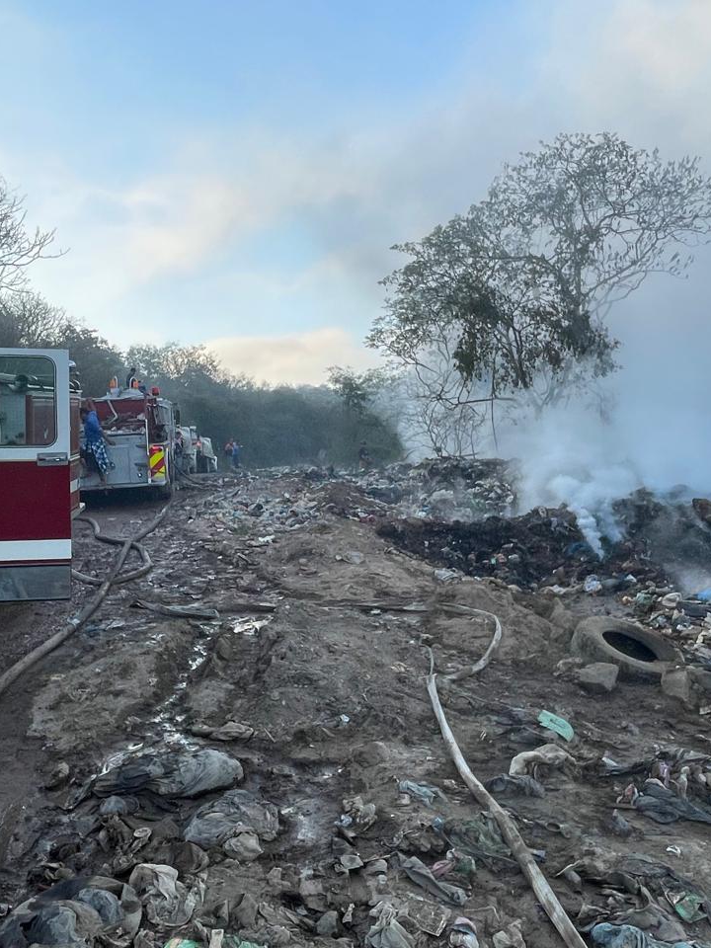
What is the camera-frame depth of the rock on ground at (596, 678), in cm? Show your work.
Edges: (573, 676), (618, 676)
Actual span parallel to the image plane ≈ 33.9 cm
Span in the image = 618 - 573 = 45 px
Focal length ≈ 780 px
Depth = focal length · actual span / span in the image = 780 · 33.9 / 45 = 587.6 cm
